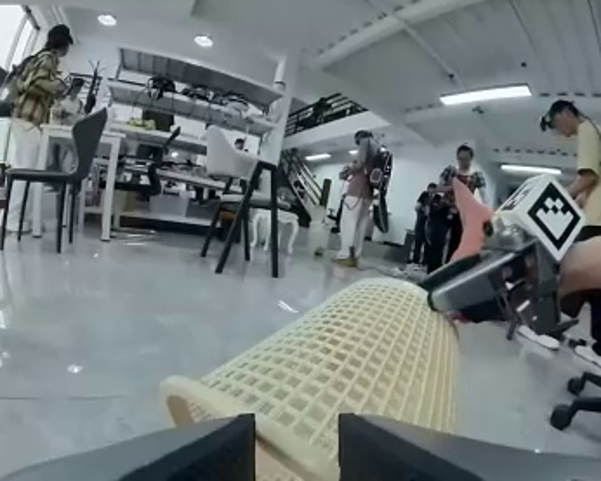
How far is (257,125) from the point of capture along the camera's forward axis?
3.049 metres

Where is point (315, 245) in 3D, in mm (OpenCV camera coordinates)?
(186, 62, 3319)

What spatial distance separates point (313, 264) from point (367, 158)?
1.239 meters

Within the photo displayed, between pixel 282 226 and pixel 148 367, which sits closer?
pixel 148 367

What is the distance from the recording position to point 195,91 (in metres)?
2.625

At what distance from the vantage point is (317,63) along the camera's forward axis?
3.606m

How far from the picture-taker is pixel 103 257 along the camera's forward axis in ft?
4.045

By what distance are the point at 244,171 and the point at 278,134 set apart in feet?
7.692

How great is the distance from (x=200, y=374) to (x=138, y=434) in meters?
0.201

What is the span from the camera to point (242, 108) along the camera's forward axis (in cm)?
280.3

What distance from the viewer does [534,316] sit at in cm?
21.6

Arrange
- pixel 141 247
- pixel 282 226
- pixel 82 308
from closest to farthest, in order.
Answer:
pixel 82 308, pixel 141 247, pixel 282 226

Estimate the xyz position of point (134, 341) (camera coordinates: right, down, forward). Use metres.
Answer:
(-0.411, 0.236, 0.547)

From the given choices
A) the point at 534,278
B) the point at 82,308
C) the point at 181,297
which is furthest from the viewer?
the point at 181,297

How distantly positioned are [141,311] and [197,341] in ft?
0.799

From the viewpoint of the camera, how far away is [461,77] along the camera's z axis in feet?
10.334

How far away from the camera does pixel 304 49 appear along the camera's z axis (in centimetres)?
353.7

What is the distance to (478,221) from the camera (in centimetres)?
149.4

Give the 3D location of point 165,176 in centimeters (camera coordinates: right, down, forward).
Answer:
(-135.8, -68.8, 252.3)

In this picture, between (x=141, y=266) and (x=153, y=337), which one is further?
(x=141, y=266)

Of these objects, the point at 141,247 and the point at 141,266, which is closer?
the point at 141,266

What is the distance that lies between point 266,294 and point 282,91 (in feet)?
9.109

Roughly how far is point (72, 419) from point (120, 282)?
761 millimetres
